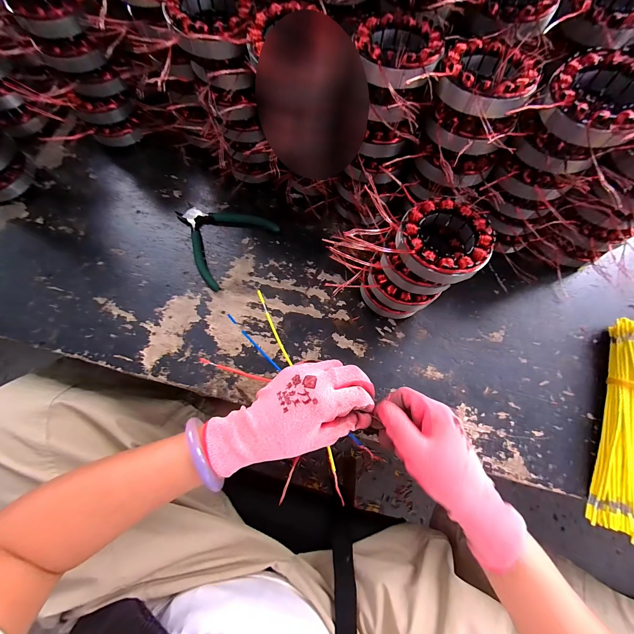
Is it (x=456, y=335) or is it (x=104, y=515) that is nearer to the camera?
(x=104, y=515)

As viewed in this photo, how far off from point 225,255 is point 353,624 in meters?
0.479

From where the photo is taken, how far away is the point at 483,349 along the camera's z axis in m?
0.352

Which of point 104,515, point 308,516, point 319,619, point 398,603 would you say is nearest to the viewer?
point 104,515

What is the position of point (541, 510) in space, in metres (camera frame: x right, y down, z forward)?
(0.636, 0.550, 0.772)

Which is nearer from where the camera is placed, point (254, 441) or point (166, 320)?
point (254, 441)

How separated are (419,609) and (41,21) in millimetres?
809

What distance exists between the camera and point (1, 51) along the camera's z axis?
313mm

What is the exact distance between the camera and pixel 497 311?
1.221 ft

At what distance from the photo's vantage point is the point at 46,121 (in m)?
0.423

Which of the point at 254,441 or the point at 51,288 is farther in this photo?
the point at 51,288

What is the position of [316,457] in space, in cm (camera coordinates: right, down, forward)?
(-0.3, 41.9, 81.2)

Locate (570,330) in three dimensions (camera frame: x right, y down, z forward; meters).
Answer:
(0.336, 0.018, 0.360)

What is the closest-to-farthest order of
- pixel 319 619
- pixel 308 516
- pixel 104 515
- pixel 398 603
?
pixel 104 515 < pixel 319 619 < pixel 398 603 < pixel 308 516

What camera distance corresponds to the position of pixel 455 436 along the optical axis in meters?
0.233

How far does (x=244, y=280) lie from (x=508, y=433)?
0.378 meters

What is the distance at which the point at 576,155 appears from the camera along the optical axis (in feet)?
0.850

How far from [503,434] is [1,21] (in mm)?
737

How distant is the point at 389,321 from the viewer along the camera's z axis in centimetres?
36.1

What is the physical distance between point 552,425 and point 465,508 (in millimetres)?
193

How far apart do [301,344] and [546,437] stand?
1.003 feet

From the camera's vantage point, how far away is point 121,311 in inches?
14.00

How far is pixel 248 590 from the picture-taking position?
1.004 ft
